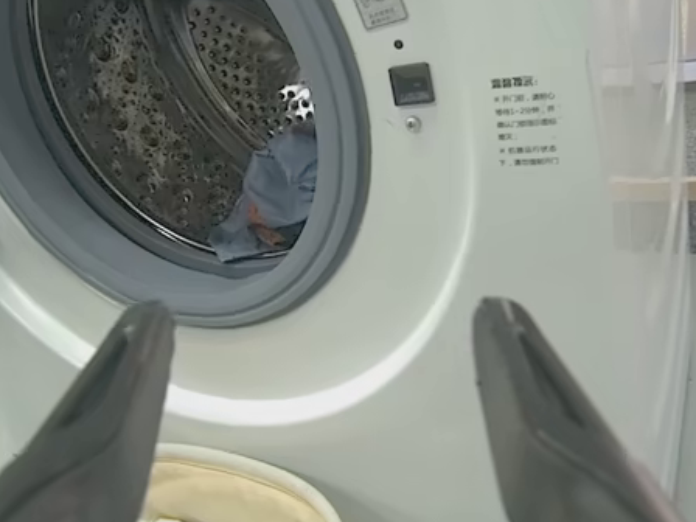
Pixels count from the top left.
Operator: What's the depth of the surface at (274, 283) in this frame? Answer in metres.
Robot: Roughly 0.503m.
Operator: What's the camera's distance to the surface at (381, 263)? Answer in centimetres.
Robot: Maybe 46.1cm.
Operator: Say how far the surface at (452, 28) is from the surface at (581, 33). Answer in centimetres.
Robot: It comes to 5.8cm.
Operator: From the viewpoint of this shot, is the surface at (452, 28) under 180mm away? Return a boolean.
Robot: false
